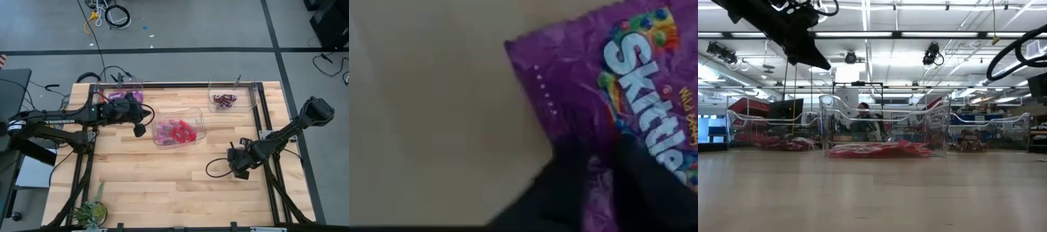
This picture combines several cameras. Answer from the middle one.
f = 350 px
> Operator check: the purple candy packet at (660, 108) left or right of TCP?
I'd say right.
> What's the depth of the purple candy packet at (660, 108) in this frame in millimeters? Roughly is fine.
Maybe 108 mm.
